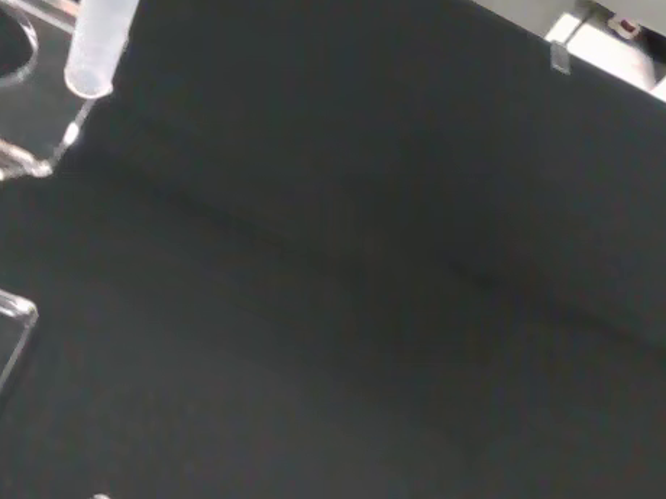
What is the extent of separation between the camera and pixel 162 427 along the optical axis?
42.1 centimetres

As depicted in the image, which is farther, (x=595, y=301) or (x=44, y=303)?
(x=595, y=301)

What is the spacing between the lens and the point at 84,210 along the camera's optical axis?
48.2cm

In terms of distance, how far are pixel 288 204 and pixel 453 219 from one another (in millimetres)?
130

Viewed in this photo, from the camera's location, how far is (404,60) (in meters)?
0.720

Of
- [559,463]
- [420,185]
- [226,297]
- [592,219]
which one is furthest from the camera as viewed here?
[592,219]

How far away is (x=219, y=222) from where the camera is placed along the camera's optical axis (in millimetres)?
521

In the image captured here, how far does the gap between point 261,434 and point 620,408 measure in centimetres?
25.7

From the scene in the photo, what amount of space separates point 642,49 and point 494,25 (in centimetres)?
177.2

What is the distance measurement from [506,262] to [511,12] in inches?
26.40

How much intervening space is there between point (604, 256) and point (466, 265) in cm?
13.7

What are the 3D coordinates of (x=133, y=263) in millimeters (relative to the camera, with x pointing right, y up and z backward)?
(-107, -8, -474)

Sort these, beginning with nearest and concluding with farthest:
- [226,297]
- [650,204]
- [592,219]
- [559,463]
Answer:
[226,297] < [559,463] < [592,219] < [650,204]

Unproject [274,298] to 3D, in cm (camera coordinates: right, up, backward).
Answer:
(-3.3, -2.8, -50.2)

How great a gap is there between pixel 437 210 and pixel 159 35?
0.225 m

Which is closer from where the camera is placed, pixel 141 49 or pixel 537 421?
pixel 537 421

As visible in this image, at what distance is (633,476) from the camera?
54.3cm

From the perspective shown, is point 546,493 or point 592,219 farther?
point 592,219

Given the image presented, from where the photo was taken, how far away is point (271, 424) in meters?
0.450

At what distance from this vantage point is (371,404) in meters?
0.487

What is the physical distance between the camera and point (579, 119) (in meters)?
0.783

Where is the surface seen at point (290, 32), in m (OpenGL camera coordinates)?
(-0.032, 0.164, -0.674)

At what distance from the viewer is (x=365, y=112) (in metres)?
0.654
